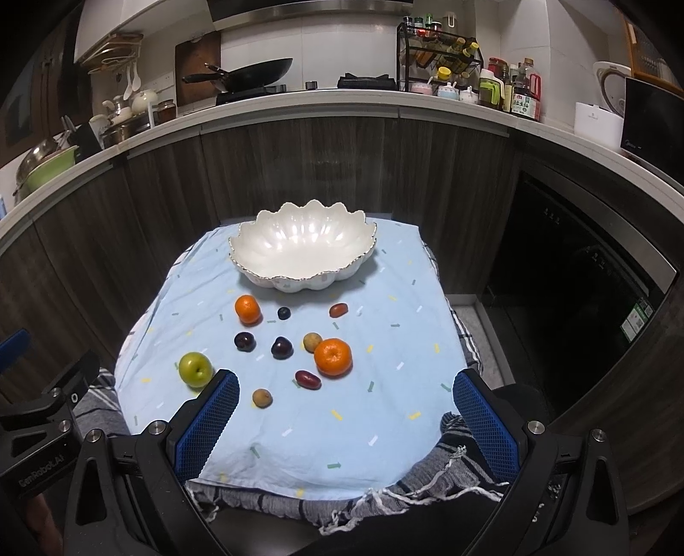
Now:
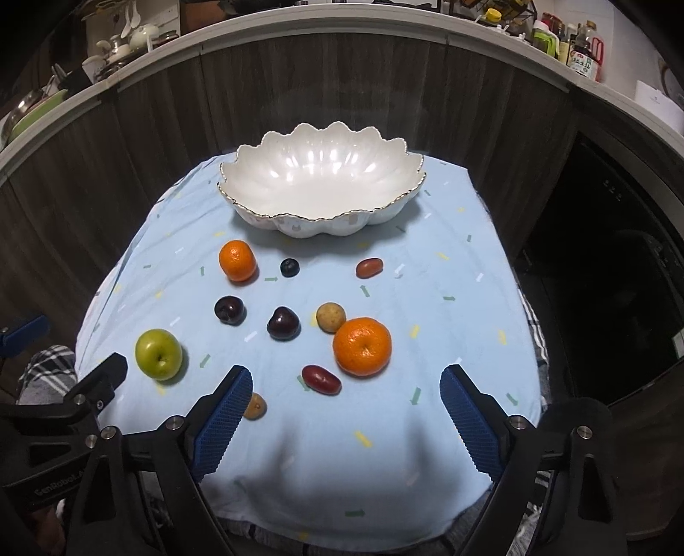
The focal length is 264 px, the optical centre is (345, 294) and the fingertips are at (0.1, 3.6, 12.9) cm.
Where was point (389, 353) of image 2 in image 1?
[350, 359]
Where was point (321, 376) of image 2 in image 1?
[308, 376]
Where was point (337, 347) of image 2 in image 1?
[317, 357]
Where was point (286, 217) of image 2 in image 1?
[280, 278]
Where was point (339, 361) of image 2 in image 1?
[318, 367]
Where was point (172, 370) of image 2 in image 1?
[207, 378]
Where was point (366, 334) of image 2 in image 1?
[334, 347]
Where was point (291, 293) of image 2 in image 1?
[286, 329]
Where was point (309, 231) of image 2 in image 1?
[296, 288]
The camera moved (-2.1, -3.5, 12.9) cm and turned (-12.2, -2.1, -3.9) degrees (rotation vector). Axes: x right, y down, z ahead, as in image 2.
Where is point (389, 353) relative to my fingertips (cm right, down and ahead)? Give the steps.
Same point in image 1: (350, 359)
Lens distortion: small
With the camera's turn undone = (350, 359) rotated by (12.2, 2.1, 3.9) degrees = (357, 302)
Disparity in y = 302 - 353 = -51 px
Pixels from centre = 302 - 294 = 8 px
Depth = (focal length * move down - pixels from centre * move ahead) / disparity = (264 * (-3.5) - 8 * 12.9) / (-51) = (-924 - 103.2) / (-51) = -1027.2 / (-51) = 20.1 cm
Right of the camera ~ 3.5 cm
Down from the camera ~ 4.6 cm
Offset = (right, down, depth) - fingertips = (3.5, 4.6, 20.1) - (0.1, 3.6, 12.9) = (3.4, 1.0, 7.2) cm
Would the fingertips close on that exact spot? no
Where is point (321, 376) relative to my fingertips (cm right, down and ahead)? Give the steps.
Same point in image 1: (308, 376)
Lens distortion: small
With the camera's turn undone = (308, 376) rotated by (12.2, 2.1, 3.9) degrees = (316, 315)
Disparity in y = 315 - 376 = -61 px
Pixels from centre = 315 - 294 = 21 px
Depth = (focal length * move down - pixels from centre * move ahead) / disparity = (264 * (-3.5) - 21 * 12.9) / (-61) = (-924 - 270.9) / (-61) = -1194.9 / (-61) = 19.6 cm
Right of the camera ~ -1.8 cm
Down from the camera ~ 6.3 cm
Offset = (right, down, depth) - fingertips = (-1.8, 6.3, 19.6) - (0.1, 3.6, 12.9) = (-1.9, 2.7, 6.7) cm
Would the fingertips close on that exact spot? no
